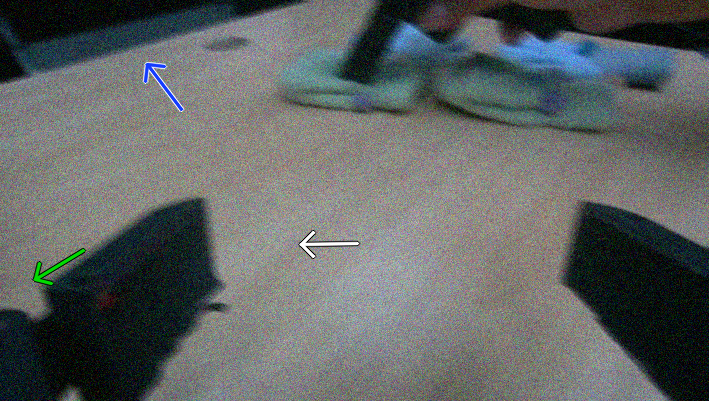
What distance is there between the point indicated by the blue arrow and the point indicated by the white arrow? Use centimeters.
Around 33.1 centimetres, point to point.
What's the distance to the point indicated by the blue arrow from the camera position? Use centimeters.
Roughly 38.2 centimetres.
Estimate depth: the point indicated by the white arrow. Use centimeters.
The point indicated by the white arrow sits about 17.2 centimetres away.
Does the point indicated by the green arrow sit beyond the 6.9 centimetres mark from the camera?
yes
